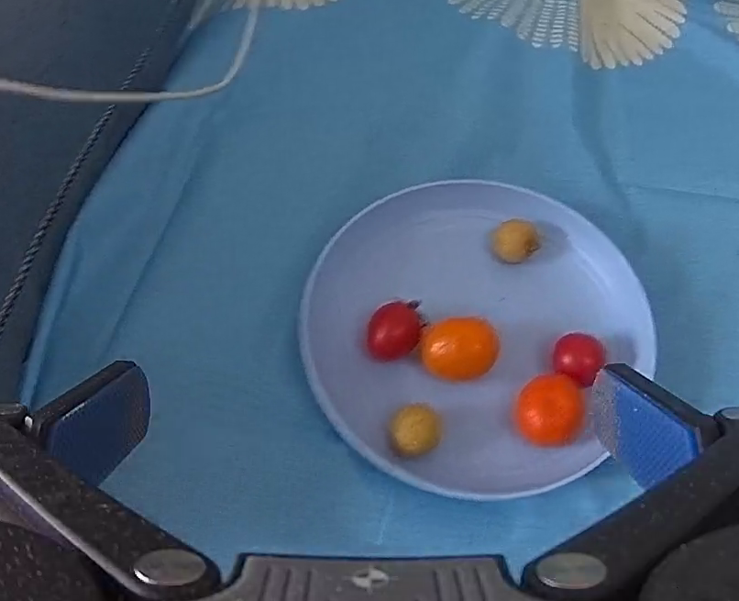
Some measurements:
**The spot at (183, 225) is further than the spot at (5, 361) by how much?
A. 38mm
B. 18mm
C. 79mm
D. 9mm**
C

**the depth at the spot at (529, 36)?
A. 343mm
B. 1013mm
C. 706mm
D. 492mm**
D

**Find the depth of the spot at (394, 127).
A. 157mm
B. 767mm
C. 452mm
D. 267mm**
C

